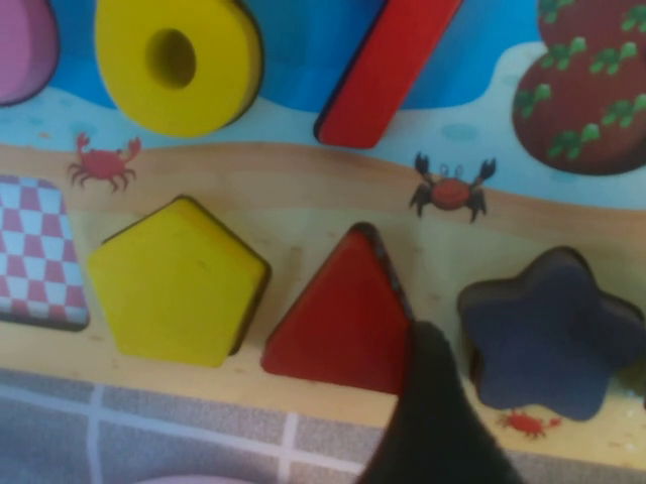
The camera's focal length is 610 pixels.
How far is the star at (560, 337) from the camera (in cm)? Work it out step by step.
Physical span ≈ 3.4 cm
Endpoints: (475, 376), (634, 305)
Span in pixels = √((634 − 475)² + (376 − 305)²) = 174 px
Distance from the camera = focal length × physical span ÷ span in pixels = 610 × 3.4 ÷ 174 = 11.9 cm
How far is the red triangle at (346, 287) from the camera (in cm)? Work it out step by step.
Physical span ≈ 3.5 cm
Endpoints: (331, 382), (356, 226)
Span in pixels = √((356 − 331)² + (382 − 226)²) = 158 px
Distance from the camera = focal length × physical span ÷ span in pixels = 610 × 3.5 ÷ 158 = 13.5 cm
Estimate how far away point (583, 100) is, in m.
0.115
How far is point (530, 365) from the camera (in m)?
0.123
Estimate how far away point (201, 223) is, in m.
0.127
